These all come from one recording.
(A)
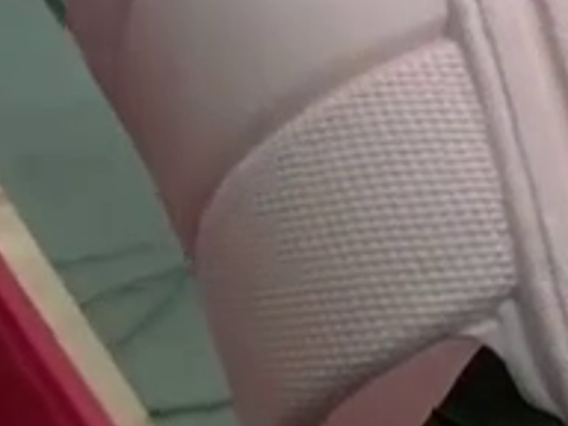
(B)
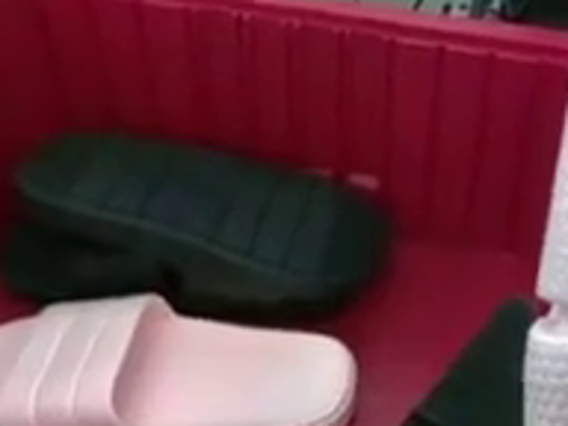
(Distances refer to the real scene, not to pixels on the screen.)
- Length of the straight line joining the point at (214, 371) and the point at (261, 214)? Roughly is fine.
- 10 cm
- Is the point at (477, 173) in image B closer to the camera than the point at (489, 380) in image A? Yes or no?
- no
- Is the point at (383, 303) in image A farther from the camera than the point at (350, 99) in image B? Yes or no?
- no
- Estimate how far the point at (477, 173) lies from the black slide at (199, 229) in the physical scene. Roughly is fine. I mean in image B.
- 19 cm
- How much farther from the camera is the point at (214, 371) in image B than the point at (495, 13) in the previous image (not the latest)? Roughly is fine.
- 55 cm
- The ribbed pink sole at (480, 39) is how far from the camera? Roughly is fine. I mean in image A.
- 9 cm
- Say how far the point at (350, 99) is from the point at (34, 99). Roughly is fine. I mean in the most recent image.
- 21 cm
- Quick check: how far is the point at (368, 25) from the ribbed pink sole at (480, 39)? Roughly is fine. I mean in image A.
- 1 cm
